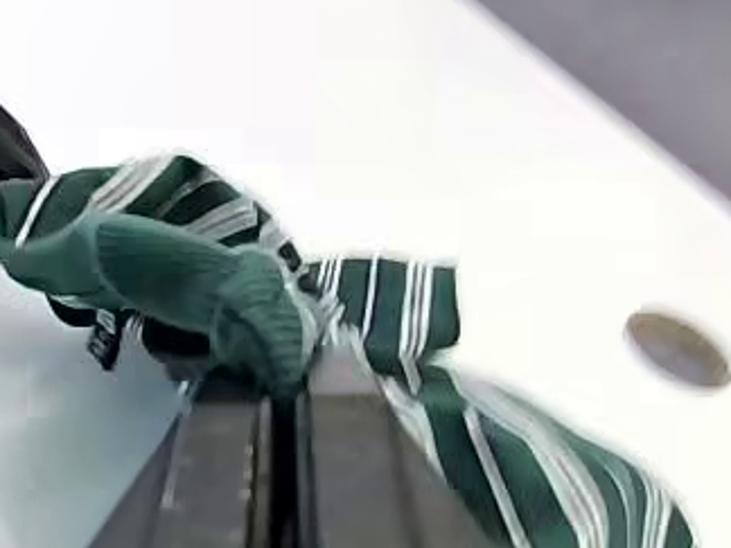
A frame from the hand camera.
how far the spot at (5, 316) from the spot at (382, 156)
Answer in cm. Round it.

Roughly 23 centimetres.

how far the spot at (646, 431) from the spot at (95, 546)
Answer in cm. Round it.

Roughly 29 centimetres.

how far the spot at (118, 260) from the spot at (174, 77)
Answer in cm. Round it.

Roughly 35 centimetres.

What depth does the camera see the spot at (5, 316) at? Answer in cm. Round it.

Roughly 26 centimetres.

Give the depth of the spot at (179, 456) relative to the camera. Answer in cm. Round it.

Roughly 7 centimetres.

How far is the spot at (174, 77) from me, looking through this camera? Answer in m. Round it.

Roughly 0.42 metres.

